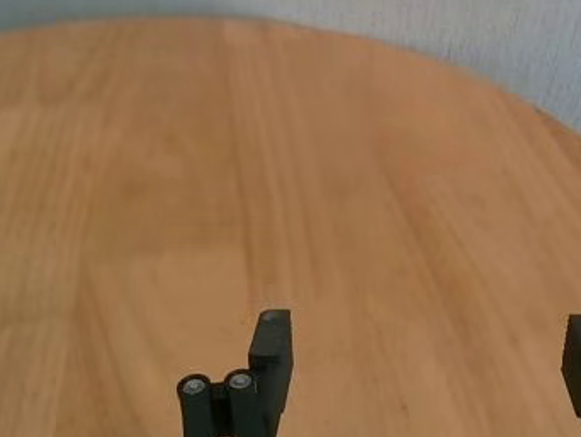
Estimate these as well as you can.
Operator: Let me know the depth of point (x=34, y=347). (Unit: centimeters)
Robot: about 30 cm
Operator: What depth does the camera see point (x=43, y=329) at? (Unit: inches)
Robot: about 12 in
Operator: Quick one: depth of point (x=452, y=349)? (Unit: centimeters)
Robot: about 29 cm
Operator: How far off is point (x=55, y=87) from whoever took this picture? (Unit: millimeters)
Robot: about 441 mm
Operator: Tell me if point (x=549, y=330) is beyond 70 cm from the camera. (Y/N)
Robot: N
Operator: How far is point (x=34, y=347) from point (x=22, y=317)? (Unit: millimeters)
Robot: about 19 mm
